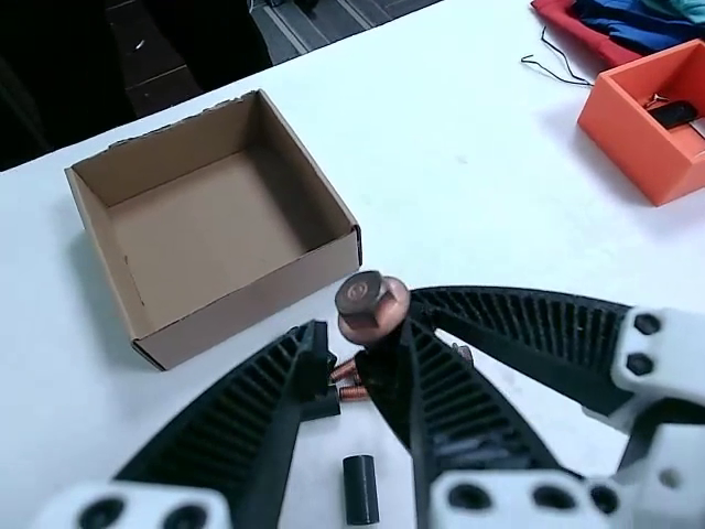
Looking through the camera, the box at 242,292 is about 12 inches away.
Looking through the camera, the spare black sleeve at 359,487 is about 11 inches away.
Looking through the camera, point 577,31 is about 18 inches away.
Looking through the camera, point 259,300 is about 12 inches away.
